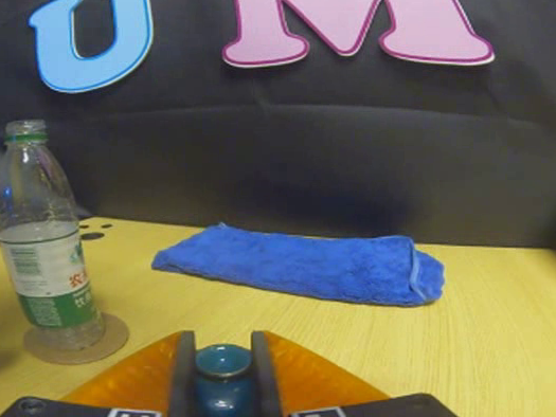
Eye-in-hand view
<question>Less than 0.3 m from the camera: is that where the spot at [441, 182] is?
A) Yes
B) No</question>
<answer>B)</answer>
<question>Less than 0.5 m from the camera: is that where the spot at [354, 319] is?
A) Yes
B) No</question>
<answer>A)</answer>
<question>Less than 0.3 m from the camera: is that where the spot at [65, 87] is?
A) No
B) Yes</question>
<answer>A)</answer>
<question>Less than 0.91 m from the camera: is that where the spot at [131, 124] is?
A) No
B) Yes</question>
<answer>B)</answer>
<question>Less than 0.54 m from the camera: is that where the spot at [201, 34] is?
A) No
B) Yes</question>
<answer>B)</answer>
